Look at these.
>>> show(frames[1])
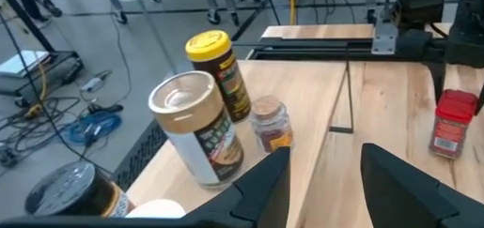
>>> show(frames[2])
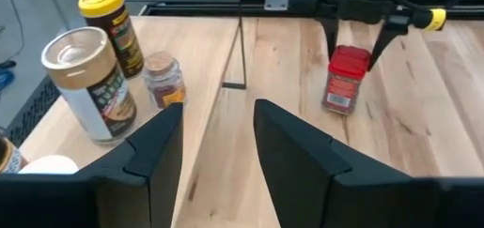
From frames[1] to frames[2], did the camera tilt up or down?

Down.

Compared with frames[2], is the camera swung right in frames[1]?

No.

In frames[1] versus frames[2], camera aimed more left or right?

Left.

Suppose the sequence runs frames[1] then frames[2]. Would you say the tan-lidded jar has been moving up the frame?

Yes.

